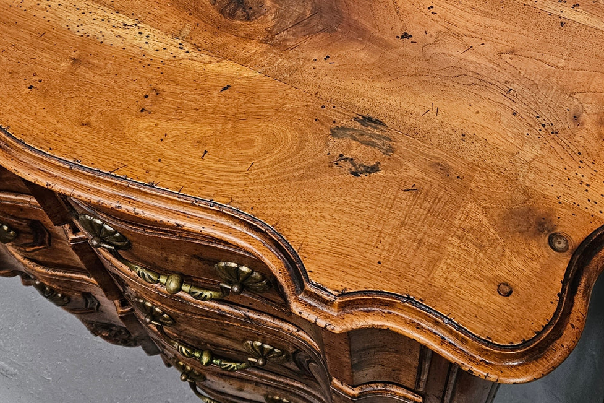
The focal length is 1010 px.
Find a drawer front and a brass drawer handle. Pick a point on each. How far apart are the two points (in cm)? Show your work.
Drawer front: pixel (185, 261), depth ≈ 104.6 cm
Brass drawer handle: pixel (175, 279), depth ≈ 106.1 cm
Gap across the image ≈ 2.6 cm
Depth gap = 106.1 − 104.6 = 1.5 cm
Distance = √(gap across the image² + depth gap²) = √(2.6² + 1.5²) = 3.0 cm
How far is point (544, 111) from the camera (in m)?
0.939
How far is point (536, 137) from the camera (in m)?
0.921
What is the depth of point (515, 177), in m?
0.900
